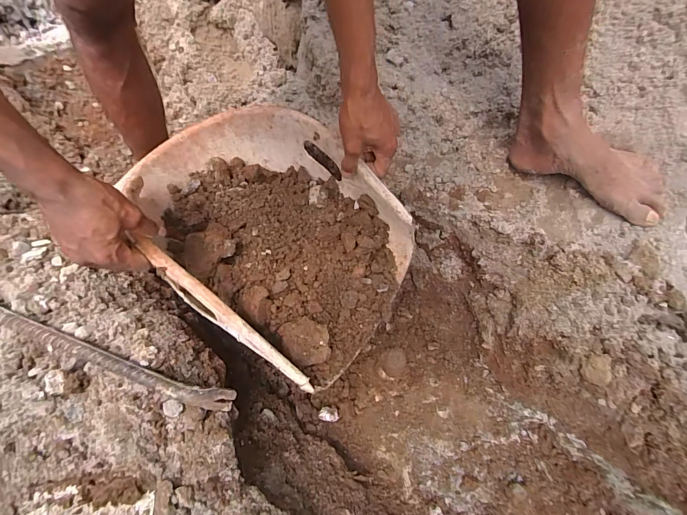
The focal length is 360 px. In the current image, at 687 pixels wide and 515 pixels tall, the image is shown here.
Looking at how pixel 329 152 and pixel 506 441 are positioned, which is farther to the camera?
pixel 506 441

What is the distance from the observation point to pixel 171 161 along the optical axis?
1.930 ft

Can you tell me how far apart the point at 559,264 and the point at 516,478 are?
1.223ft

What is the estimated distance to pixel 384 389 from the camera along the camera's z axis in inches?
26.14

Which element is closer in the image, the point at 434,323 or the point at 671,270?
the point at 671,270

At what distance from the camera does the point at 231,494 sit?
1.270 feet

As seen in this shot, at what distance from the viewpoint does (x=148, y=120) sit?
1.926ft

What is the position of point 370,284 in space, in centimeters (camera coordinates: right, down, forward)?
(4.0, 4.0, 53.1)

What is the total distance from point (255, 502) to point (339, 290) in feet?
0.89

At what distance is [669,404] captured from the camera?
0.52 metres

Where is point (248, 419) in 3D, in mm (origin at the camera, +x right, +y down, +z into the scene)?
(-139, 237, 523)

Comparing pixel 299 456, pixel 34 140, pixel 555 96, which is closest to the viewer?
pixel 34 140

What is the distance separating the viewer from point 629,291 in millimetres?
497

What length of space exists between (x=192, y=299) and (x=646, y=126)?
70.0 cm

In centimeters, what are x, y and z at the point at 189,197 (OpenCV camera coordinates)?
(-25.2, -9.8, 58.5)

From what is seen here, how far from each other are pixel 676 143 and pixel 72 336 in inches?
34.79

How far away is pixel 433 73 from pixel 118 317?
65.4 centimetres

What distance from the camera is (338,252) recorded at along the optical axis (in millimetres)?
532

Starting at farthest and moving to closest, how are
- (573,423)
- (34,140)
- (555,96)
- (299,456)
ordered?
1. (573,423)
2. (299,456)
3. (555,96)
4. (34,140)

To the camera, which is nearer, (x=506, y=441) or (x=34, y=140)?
(x=34, y=140)

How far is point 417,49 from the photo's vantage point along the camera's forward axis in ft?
2.10

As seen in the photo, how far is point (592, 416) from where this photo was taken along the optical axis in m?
0.56

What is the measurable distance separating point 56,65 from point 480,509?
1.53 meters
